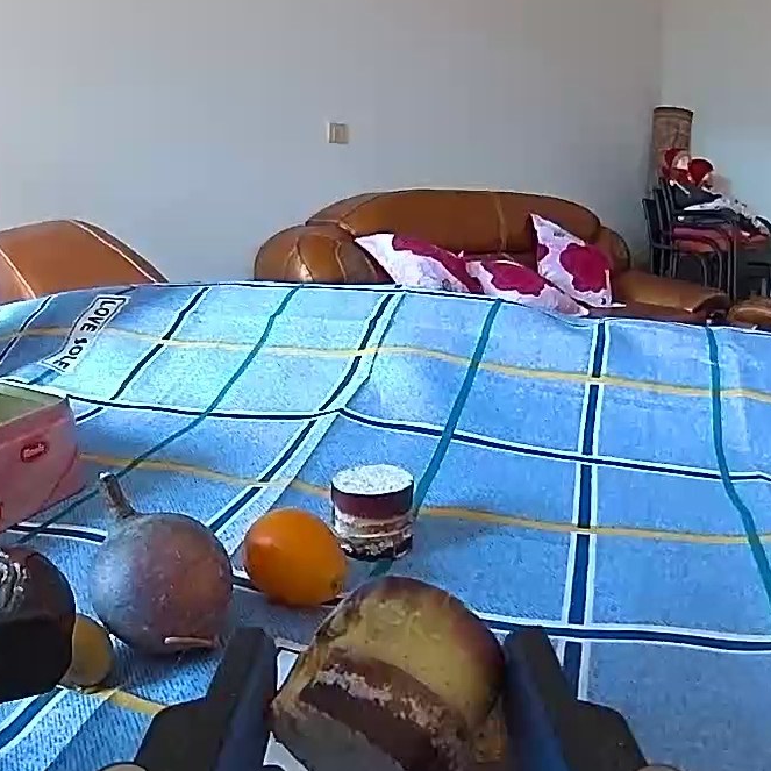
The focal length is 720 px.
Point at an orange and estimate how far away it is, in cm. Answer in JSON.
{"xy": [293, 559], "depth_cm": 24.5}
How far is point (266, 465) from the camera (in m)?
0.369
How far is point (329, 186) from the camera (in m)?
2.813
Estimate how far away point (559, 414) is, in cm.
41.6
